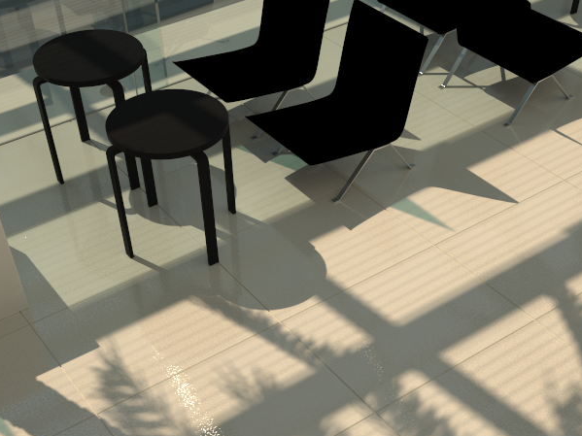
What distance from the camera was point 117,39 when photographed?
5.68m

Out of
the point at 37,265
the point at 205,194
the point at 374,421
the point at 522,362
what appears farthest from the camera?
the point at 37,265

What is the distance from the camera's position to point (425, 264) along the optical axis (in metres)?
5.05

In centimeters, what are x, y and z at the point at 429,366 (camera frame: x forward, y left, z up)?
(438, -73, -77)

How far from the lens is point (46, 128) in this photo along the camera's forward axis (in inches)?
219

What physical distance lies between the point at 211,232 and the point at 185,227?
476mm

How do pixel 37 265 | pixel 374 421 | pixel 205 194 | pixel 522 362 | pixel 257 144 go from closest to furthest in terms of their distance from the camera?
1. pixel 374 421
2. pixel 522 362
3. pixel 205 194
4. pixel 37 265
5. pixel 257 144

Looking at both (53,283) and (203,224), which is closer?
(53,283)

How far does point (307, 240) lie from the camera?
5.26 m

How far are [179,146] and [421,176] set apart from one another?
1839 mm

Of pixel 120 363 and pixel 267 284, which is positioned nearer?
pixel 120 363

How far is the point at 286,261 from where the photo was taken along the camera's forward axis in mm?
5091

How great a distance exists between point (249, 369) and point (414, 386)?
862mm

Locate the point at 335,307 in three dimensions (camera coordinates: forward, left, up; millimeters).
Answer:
(4760, -251, -498)

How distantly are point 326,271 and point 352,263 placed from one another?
166mm

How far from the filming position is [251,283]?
4.94 m

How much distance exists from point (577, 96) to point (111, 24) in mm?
3412

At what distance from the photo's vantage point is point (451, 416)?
410 cm

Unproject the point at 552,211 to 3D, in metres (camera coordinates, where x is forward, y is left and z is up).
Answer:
(5.45, -1.64, 0.03)

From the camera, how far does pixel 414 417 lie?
410 cm

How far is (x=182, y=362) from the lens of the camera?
4.43 metres

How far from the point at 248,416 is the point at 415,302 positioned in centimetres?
124

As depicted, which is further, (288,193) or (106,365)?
(288,193)
